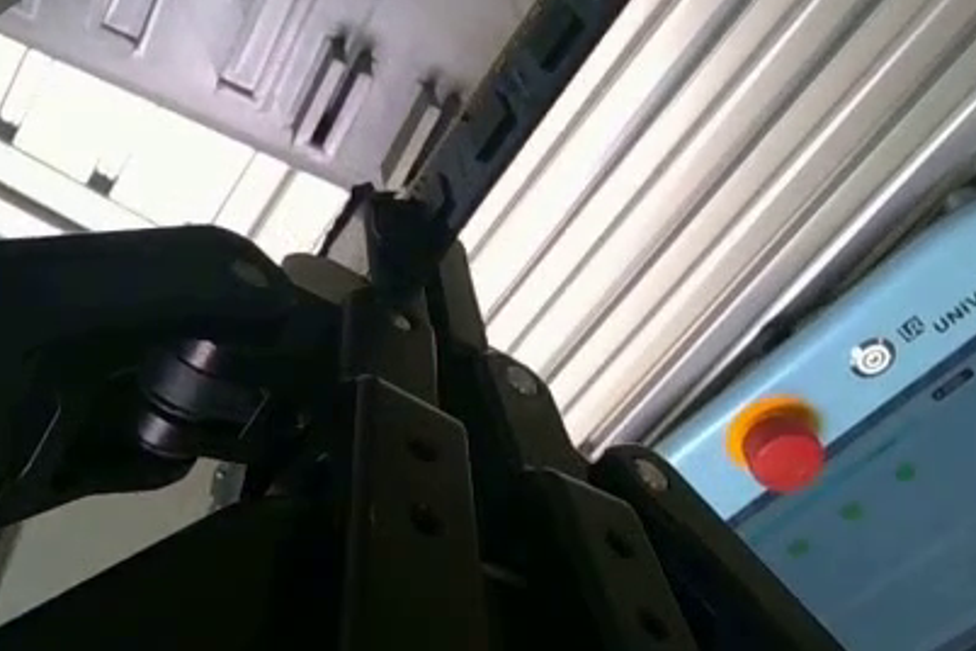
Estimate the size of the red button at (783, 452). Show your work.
Real span ≈ 3.0 cm
Endpoints: (767, 419), (801, 487)
Span in the image = sqrt((801 - 767)^2 + (487 - 419)^2) = 76 px
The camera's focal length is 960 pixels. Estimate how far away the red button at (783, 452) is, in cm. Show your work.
Distance from the camera = focal length * real span / span in the image = 960 * 3.0 / 76 = 37.9 cm
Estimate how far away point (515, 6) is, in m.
0.328
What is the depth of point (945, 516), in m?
0.417
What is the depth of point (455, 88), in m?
0.341
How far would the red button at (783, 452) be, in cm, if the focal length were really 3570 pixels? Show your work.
Distance from the camera = focal length * real span / span in the image = 3570 * 3.0 / 76 = 140.9 cm
